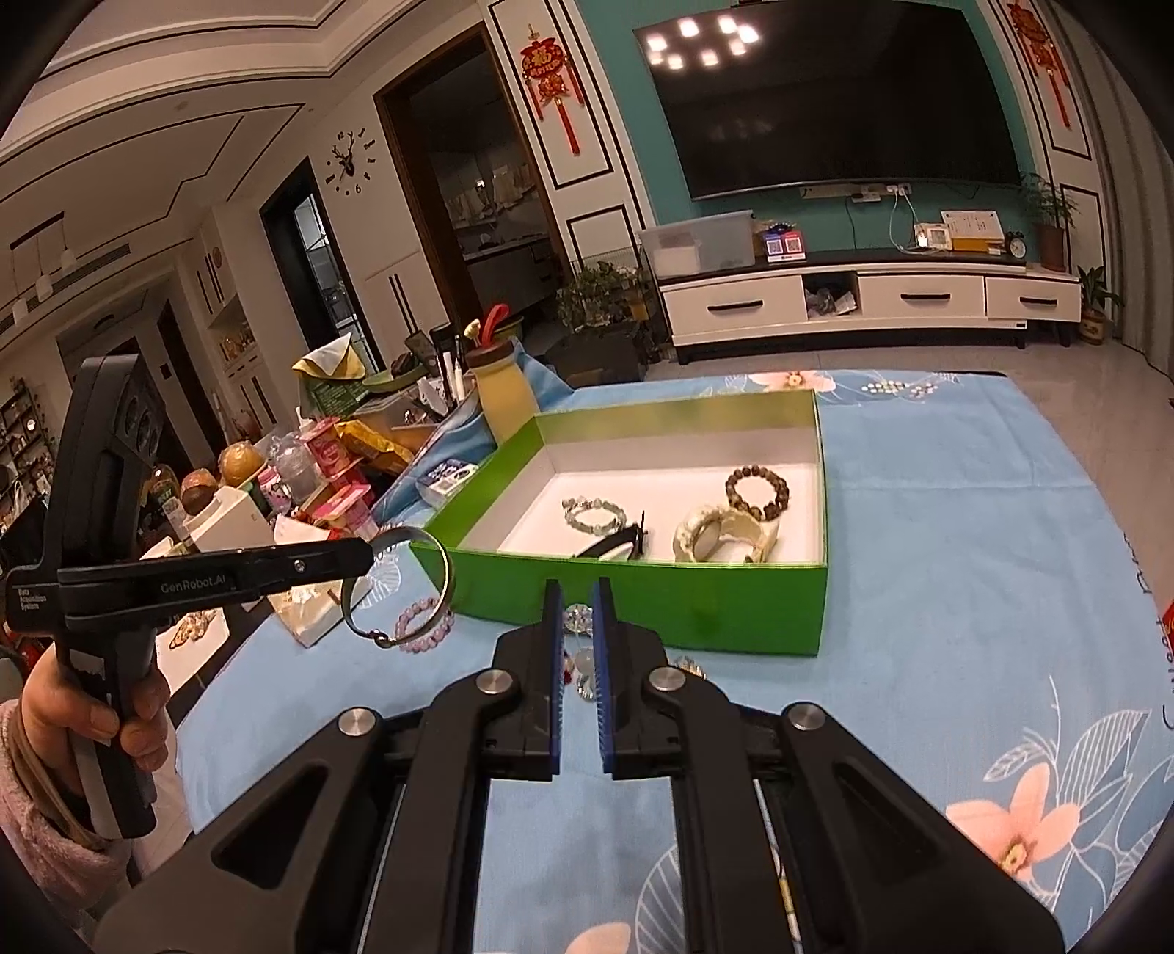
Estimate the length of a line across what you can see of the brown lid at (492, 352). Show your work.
Real span ≈ 5.9 cm
Edges: (465, 361), (513, 347)
Apparent span = √((513 − 465)² + (361 − 347)²) = 50 px
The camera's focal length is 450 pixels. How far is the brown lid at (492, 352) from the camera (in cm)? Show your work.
Distance from the camera = focal length × real span ÷ apparent span = 450 × 5.9 ÷ 50 = 53.1 cm
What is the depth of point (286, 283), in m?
3.058
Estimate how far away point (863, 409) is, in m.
0.413
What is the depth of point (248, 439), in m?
3.409
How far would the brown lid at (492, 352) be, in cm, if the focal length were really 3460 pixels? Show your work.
Distance from the camera = focal length × real span ÷ apparent span = 3460 × 5.9 ÷ 50 = 408.3 cm
